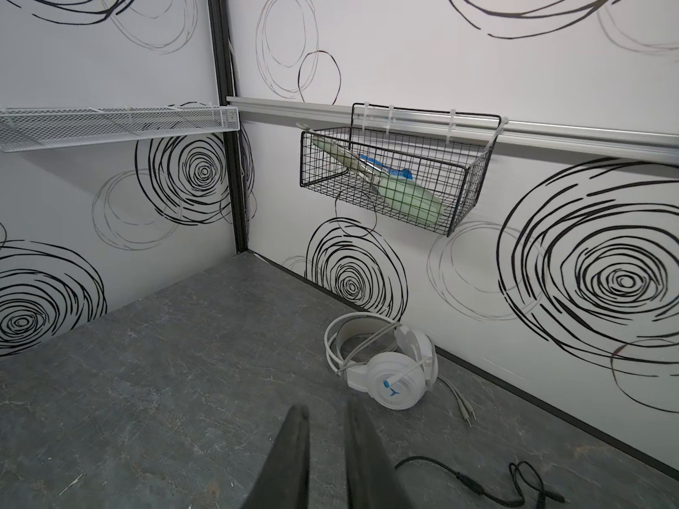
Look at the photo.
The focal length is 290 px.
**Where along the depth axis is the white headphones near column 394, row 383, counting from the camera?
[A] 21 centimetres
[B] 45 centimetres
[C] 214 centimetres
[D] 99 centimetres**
[B] 45 centimetres

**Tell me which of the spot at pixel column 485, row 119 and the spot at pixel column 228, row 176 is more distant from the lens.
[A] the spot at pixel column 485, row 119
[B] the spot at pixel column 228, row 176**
[B] the spot at pixel column 228, row 176

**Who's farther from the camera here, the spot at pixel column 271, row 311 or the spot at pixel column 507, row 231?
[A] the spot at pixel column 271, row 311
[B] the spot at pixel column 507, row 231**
[A] the spot at pixel column 271, row 311

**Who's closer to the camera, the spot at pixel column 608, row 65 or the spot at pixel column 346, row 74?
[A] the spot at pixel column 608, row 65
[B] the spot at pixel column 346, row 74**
[A] the spot at pixel column 608, row 65

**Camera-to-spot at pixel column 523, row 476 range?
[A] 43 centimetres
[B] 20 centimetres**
[A] 43 centimetres

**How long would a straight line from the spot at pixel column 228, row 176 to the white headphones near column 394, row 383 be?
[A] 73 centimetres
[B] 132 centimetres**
[A] 73 centimetres

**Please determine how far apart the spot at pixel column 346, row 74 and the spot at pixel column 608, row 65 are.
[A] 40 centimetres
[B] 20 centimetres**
[A] 40 centimetres

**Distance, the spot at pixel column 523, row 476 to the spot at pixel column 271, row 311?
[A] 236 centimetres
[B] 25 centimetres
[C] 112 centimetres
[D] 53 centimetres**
[D] 53 centimetres

